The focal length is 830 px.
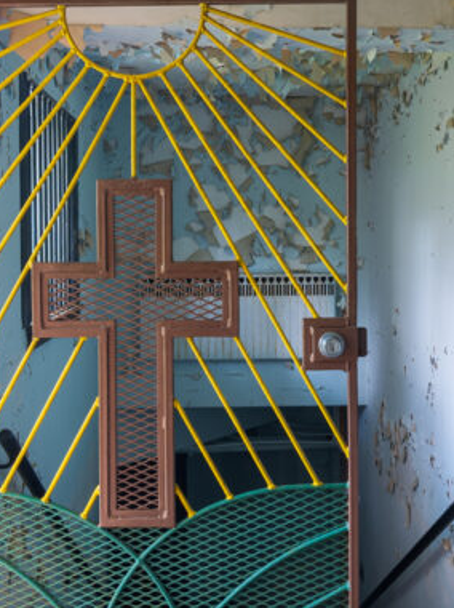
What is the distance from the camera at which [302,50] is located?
272 cm

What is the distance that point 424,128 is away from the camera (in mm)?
3922

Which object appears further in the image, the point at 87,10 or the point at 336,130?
the point at 336,130

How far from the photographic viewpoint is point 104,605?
2067 mm

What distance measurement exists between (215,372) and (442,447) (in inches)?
71.8

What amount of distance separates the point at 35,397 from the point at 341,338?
1.73 metres

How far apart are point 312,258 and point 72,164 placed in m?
1.64

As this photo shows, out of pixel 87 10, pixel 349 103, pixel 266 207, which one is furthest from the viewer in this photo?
pixel 266 207

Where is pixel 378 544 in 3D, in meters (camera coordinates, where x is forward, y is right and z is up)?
(4.63, 0.86, -1.37)

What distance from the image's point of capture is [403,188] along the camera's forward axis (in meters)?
4.30

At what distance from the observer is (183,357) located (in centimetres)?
500

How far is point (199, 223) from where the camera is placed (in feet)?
16.5

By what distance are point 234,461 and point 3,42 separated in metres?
3.77

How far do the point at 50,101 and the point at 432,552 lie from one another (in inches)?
102

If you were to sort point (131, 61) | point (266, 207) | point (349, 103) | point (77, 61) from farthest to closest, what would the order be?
point (266, 207)
point (77, 61)
point (131, 61)
point (349, 103)

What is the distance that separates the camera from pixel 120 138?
4952mm

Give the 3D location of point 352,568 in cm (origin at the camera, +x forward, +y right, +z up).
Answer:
(188, 29, -61)

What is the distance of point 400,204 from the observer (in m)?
4.37

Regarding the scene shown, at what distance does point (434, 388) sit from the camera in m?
3.78

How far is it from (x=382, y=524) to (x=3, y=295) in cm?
270

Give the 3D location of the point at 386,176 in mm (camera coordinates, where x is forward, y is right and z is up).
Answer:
(4668, 894, 711)

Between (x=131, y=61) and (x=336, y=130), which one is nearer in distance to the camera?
(x=131, y=61)

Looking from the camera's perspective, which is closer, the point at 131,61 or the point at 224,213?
the point at 131,61
